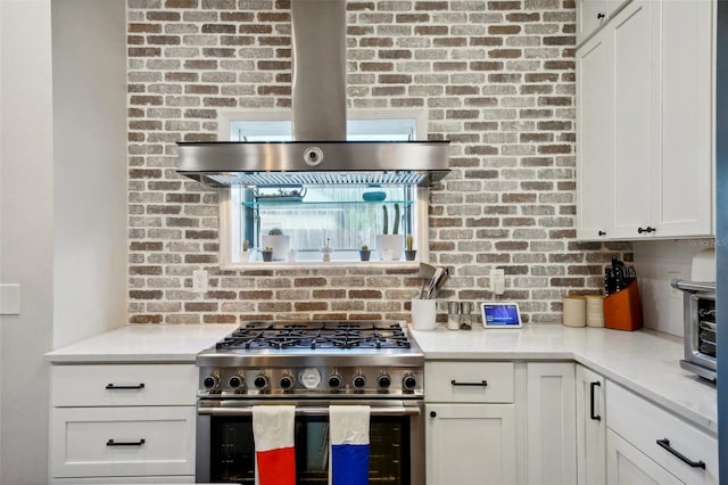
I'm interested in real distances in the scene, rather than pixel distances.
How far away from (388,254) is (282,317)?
0.75 metres

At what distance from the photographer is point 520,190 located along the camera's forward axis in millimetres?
2664

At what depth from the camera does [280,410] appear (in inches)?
73.4

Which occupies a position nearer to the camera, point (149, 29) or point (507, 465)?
point (507, 465)

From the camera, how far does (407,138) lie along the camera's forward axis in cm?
283

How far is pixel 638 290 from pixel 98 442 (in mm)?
2882

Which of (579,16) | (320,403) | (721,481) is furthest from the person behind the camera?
(579,16)

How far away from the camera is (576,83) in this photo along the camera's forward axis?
2.62 m

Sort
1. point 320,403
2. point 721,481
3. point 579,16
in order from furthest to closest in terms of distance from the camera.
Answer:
1. point 579,16
2. point 320,403
3. point 721,481

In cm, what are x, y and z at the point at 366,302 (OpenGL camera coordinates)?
(2, -36, -267)

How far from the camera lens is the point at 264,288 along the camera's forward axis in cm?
268

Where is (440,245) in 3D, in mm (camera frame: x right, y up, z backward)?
(465, -17, -2668)

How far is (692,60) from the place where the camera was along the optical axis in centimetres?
164

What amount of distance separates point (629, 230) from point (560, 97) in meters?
1.00

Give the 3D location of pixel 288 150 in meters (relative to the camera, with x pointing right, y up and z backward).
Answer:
(-0.35, 0.42, -2.03)

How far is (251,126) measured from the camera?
2744 mm

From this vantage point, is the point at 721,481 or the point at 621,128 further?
the point at 621,128

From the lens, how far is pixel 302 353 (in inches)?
77.4

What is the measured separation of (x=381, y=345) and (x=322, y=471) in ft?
1.98

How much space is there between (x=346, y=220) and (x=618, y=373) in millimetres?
1682

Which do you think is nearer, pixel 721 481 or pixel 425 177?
pixel 721 481

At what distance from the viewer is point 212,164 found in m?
2.05

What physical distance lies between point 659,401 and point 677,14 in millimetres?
1469
